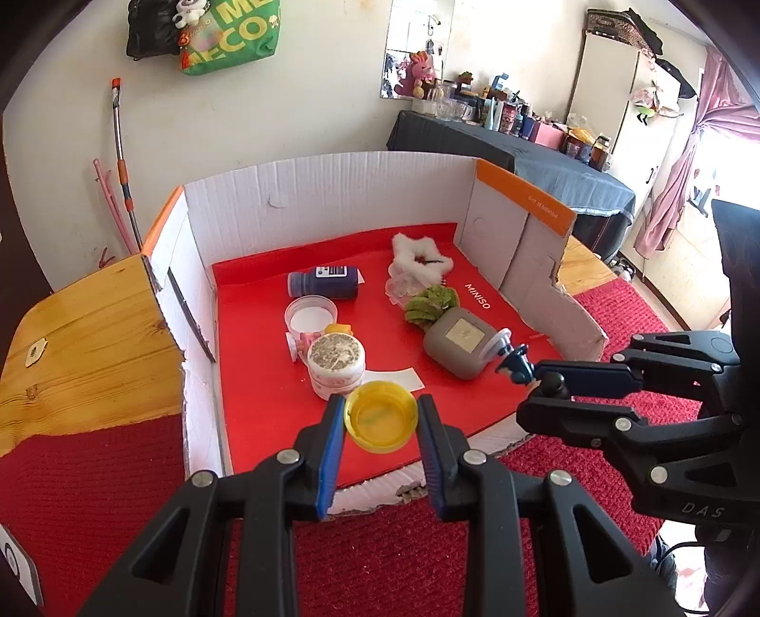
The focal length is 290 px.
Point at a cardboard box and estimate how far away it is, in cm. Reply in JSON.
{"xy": [333, 200], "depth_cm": 23.9}
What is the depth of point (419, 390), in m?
0.19
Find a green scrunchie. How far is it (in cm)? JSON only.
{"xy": [430, 306], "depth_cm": 21.7}
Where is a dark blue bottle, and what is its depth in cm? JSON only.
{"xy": [323, 283], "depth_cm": 22.8}
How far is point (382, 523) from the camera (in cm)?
13.9
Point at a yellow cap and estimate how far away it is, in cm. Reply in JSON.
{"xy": [381, 418], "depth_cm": 11.7}
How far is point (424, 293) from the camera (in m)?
0.23
